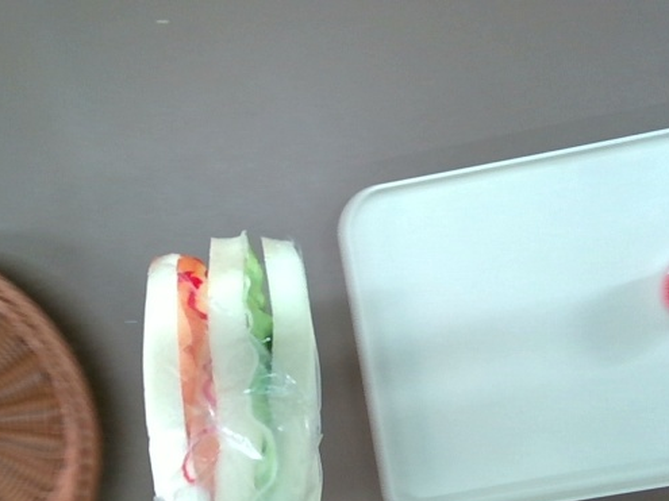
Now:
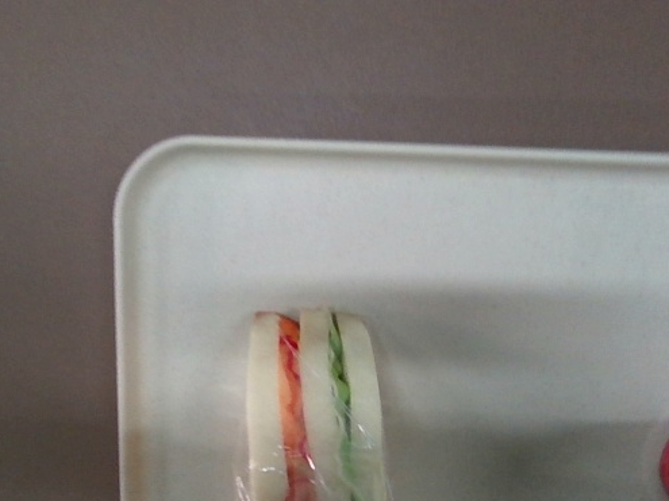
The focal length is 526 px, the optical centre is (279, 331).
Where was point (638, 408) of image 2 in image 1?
[641, 269]
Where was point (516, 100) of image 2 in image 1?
[537, 129]
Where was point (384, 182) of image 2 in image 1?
[480, 184]
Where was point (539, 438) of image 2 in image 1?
[595, 300]
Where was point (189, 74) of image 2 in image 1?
[365, 153]
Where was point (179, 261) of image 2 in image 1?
[377, 253]
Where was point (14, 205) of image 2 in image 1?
hidden
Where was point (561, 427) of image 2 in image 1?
[605, 291]
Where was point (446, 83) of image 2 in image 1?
[500, 128]
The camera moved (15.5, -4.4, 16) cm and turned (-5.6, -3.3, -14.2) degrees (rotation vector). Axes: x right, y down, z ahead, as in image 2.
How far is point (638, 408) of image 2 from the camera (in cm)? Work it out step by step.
In image 1: (641, 269)
Lens distortion: small
With the camera's turn undone = (641, 269) rotated by (5.6, 3.3, 14.2) degrees = (702, 313)
Parallax in y = 313 - 408 = -95 px
Pixels from centre = 313 - 331 = -18 px
Depth = (focal length · move down - pixels from centre · move ahead) / parallax = (526 · (-4.4) - (-18) · 16) / (-95) = (-2314.4 - (-288)) / (-95) = -2026.4 / (-95) = 21.3 cm
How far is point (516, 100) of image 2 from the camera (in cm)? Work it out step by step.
In image 1: (537, 129)
Lens distortion: small
With the camera's turn undone = (537, 129) rotated by (5.6, 3.3, 14.2) degrees = (638, 140)
Parallax in x = 638 - 516 = 122 px
Pixels from centre = 638 - 279 = 359 px
Depth = (focal length · move right - pixels from centre · move ahead) / parallax = (526 · 15.5 - 359 · 16) / 122 = (8153 - 5744) / 122 = 2409 / 122 = 19.7 cm
